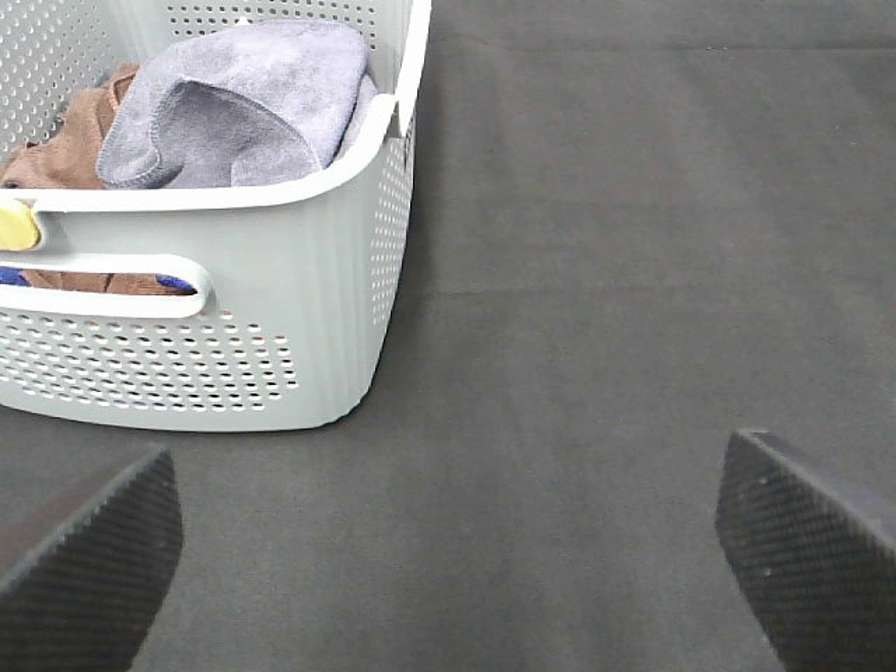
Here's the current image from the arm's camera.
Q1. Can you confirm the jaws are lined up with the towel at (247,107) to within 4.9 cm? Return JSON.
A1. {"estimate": false}

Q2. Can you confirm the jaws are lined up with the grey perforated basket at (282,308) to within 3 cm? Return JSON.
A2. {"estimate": false}

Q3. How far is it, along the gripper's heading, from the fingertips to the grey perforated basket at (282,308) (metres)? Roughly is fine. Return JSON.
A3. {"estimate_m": 0.18}

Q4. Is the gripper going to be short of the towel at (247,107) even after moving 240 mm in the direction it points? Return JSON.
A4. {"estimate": true}

